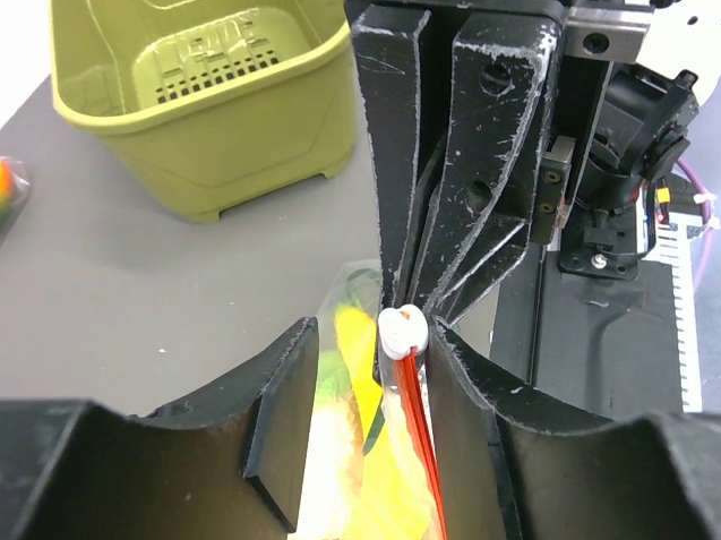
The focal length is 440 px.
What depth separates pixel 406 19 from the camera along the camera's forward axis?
11.1cm

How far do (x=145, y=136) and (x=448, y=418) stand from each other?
1.159ft

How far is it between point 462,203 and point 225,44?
2.035 feet

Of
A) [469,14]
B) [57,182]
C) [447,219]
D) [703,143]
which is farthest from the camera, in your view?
[57,182]

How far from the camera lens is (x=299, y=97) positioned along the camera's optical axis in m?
0.384

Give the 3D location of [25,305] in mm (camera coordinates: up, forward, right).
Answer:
(-37, 471, -357)

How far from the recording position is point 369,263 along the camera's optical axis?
0.450 m

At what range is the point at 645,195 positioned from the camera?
1.451 ft

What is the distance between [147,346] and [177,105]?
9.06 inches

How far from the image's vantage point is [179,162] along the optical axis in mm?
397

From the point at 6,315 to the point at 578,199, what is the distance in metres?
0.602

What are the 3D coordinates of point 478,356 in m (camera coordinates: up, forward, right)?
(-0.021, 0.108, 0.029)

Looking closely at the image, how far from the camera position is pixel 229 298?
0.448 metres

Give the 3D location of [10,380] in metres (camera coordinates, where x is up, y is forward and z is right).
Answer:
(-0.107, 0.428, -0.339)

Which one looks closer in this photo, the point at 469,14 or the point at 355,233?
the point at 469,14

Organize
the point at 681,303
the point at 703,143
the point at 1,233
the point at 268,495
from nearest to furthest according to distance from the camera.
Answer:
1. the point at 268,495
2. the point at 681,303
3. the point at 703,143
4. the point at 1,233

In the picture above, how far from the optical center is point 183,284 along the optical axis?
1.517 ft

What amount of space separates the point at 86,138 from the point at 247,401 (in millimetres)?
654

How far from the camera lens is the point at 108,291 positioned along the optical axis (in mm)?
468

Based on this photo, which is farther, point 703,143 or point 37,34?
point 37,34

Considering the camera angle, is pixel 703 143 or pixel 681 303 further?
pixel 703 143

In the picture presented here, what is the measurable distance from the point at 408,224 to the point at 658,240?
1.294ft

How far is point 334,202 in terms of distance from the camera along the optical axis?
1.621 ft
